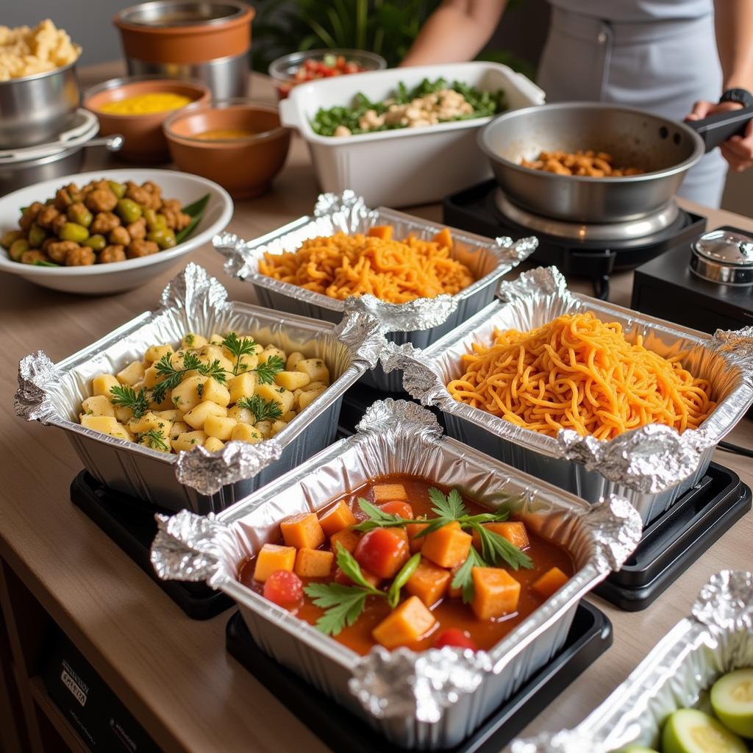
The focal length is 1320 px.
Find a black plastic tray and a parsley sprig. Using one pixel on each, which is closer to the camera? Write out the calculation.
Black plastic tray: pixel (138, 541), depth ≈ 95.9 cm
Parsley sprig: pixel (353, 595), depth ≈ 85.1 cm
Compare the depths: 85.1 < 95.9
Closer: parsley sprig
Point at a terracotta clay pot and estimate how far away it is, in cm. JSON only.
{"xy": [229, 154], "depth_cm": 146.1}
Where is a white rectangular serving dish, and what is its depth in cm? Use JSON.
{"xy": [402, 149], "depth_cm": 140.3}
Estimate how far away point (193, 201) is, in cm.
138.8
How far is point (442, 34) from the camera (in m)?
1.708
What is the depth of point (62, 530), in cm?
99.7
